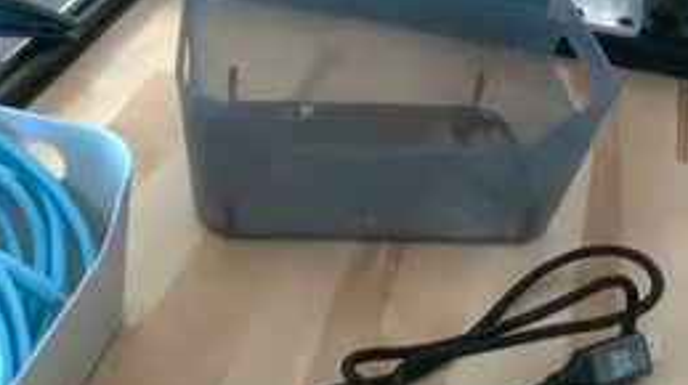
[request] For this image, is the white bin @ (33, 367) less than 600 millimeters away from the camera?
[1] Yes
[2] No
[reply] [1] Yes
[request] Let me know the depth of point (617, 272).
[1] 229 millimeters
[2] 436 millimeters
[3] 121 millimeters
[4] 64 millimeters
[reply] [2] 436 millimeters
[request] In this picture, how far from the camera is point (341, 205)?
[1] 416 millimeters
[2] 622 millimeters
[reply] [1] 416 millimeters
